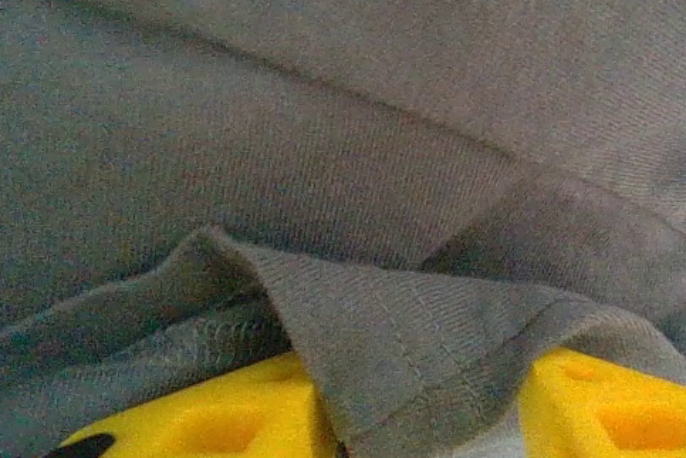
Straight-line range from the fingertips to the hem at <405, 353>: 0.014 meters.
